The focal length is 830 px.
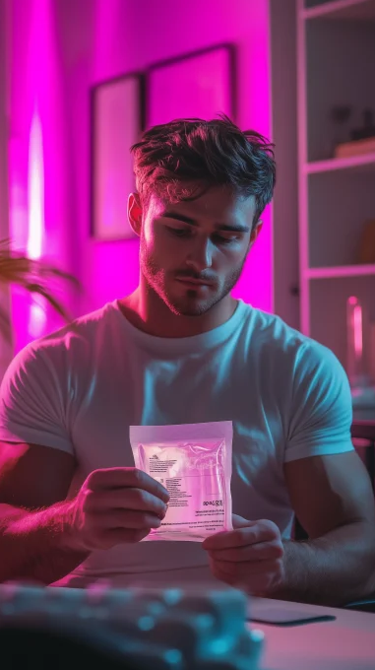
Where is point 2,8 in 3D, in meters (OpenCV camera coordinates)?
(-0.87, -1.53, 3.90)

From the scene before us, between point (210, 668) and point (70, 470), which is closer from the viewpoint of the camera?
point (210, 668)

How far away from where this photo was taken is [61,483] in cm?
138

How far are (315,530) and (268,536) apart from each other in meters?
0.34

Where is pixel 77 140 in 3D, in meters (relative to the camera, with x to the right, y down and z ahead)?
(-0.52, -0.91, 3.91)

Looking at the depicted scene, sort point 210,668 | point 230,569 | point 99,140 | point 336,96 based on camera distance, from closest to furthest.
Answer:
point 210,668
point 230,569
point 336,96
point 99,140

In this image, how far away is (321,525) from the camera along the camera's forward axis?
1.31 metres

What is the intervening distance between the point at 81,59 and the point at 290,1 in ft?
4.79

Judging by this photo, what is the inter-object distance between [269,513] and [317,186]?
5.18ft

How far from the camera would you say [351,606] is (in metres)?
1.05

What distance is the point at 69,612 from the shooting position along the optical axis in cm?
48

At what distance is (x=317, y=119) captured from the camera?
8.82 ft

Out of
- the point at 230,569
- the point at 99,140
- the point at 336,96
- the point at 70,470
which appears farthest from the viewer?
the point at 99,140

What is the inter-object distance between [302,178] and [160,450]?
177 centimetres

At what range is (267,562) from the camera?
1013 mm

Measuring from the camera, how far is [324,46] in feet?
8.80

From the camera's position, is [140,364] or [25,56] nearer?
[140,364]

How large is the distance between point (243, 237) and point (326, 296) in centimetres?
131

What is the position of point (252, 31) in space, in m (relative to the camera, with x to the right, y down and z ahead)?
(0.24, -1.12, 3.06)

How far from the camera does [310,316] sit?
2669 mm

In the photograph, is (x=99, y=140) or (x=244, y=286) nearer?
(x=244, y=286)

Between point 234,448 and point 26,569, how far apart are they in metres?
0.37

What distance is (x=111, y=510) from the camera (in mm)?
1010
